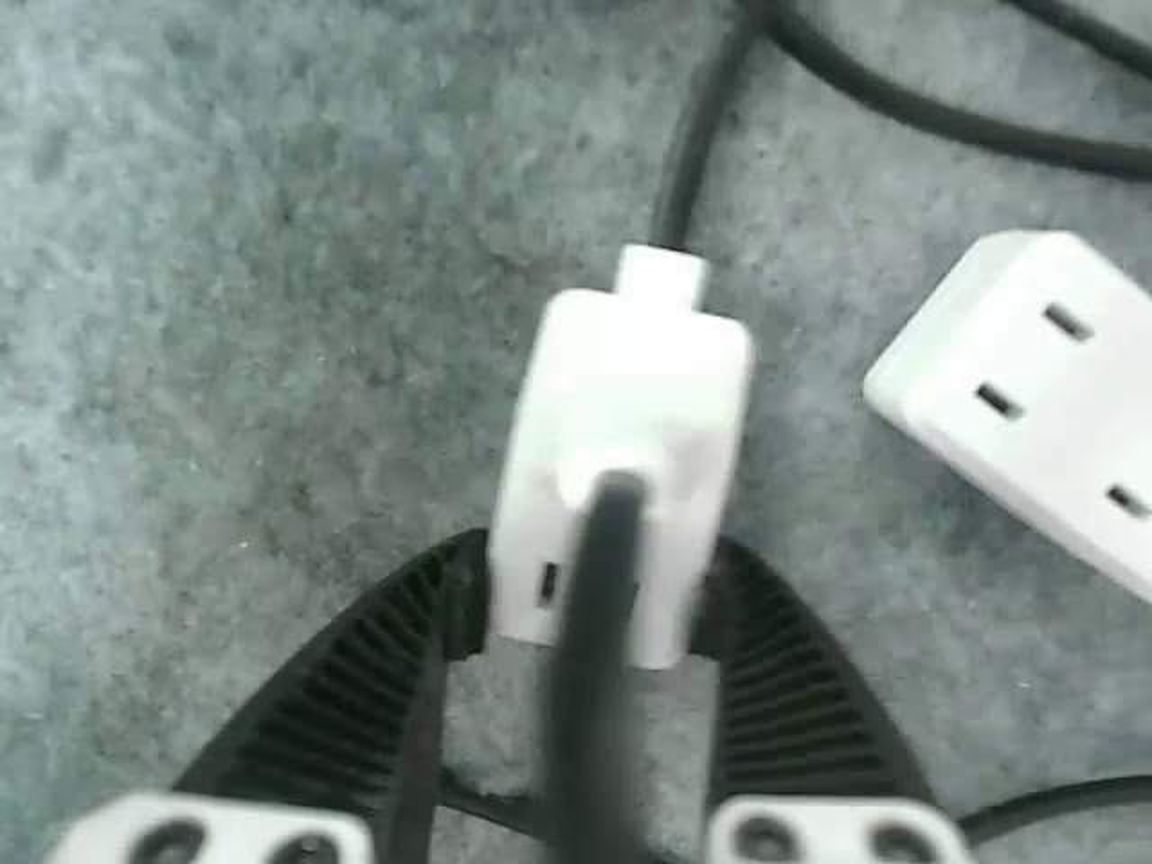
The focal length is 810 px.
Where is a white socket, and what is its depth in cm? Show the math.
Position in the image: (630, 389)
Edges: (512, 427), (732, 476)
Size in pixels = √((732 − 512)² + (476 − 427)²) = 225 px
Actual size ≈ 3.0 cm
Depth = focal length × actual size / size in pixels = 810 × 3.0 / 225 = 10.8 cm
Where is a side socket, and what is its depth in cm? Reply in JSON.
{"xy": [1046, 395], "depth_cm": 9.9}
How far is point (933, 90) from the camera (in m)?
0.115
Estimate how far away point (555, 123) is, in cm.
12.0
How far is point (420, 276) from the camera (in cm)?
12.5
